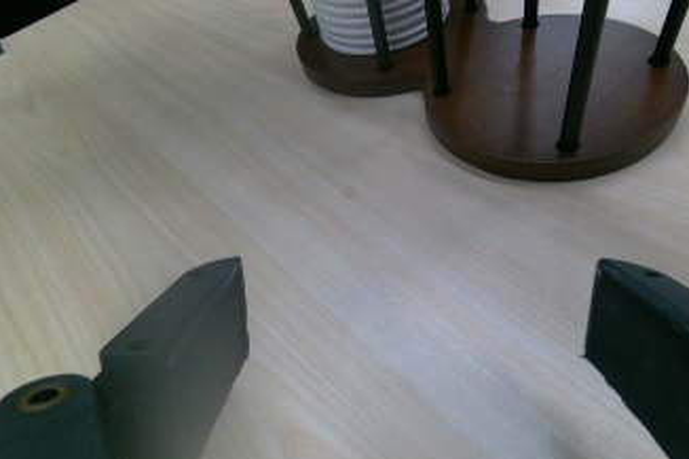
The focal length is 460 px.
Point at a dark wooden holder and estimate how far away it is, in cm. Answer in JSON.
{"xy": [495, 121], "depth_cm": 18.9}
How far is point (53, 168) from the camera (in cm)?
25.7
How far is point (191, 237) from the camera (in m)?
0.20
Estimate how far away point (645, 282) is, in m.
0.08
